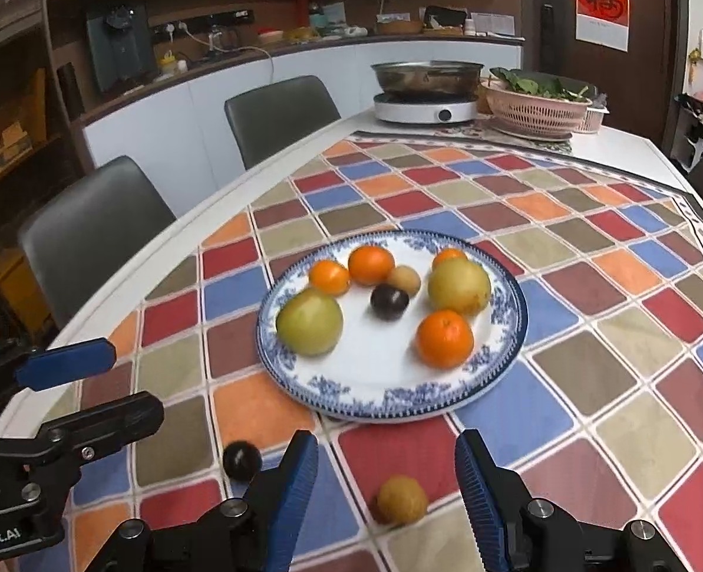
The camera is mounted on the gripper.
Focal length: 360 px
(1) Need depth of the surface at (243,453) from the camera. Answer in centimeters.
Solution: 19.2 centimetres
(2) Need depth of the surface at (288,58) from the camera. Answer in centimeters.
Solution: 131.6 centimetres
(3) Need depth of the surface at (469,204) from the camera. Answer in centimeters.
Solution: 43.3 centimetres
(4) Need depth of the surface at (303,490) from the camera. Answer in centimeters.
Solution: 8.9 centimetres
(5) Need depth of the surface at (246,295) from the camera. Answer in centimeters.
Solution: 34.6 centimetres
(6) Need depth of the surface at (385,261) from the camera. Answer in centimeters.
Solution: 30.8 centimetres
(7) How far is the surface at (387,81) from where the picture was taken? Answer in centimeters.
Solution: 75.5 centimetres
